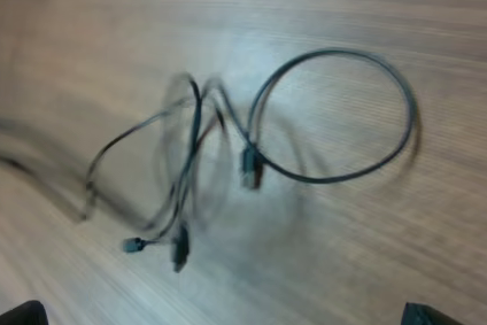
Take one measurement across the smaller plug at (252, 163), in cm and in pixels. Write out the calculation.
Real span ≈ 3.3 cm
Endpoints: (252, 146), (252, 188)
Span in the image = 188 - 146 = 42 px
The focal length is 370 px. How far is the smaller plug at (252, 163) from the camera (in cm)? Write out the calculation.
Depth = focal length × real span / span in the image = 370 × 3.3 / 42 = 29.1 cm
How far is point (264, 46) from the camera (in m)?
0.295
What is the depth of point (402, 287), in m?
0.227
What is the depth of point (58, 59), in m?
0.456
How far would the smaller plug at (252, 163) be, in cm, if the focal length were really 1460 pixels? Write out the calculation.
Depth = focal length × real span / span in the image = 1460 × 3.3 / 42 = 114.7 cm
